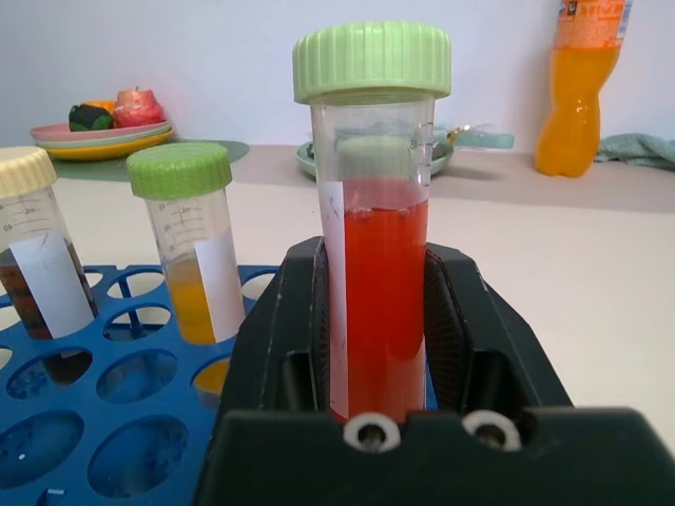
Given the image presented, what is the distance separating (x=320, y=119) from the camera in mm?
86

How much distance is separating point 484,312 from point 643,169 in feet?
1.79

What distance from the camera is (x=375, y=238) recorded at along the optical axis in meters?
0.09

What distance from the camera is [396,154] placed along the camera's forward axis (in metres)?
0.08

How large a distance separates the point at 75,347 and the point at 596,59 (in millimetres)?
511

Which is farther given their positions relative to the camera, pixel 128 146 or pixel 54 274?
pixel 128 146

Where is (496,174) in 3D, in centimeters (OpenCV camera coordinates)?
(19.3, -9.2, 48.8)

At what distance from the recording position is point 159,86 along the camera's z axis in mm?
683

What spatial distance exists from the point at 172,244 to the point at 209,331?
0.130 feet

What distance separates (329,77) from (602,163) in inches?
21.67

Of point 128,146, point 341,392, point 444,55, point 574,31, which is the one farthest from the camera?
point 128,146

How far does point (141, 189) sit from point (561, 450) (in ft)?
0.44

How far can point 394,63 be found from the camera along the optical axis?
0.243ft

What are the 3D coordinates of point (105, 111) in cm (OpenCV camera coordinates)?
(-35.2, -22.1, 64.0)

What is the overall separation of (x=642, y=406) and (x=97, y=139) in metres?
0.67

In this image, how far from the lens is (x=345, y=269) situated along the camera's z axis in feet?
0.30

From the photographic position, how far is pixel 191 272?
154 mm

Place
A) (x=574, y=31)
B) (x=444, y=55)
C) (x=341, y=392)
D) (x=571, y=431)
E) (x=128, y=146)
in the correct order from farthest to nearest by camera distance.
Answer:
(x=128, y=146), (x=574, y=31), (x=341, y=392), (x=444, y=55), (x=571, y=431)

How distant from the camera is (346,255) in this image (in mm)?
91

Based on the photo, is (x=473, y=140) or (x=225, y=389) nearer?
(x=225, y=389)

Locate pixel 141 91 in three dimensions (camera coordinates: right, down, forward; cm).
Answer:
(-32.1, -27.3, 69.4)

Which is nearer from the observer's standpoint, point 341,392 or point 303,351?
point 303,351

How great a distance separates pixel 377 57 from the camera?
73 millimetres
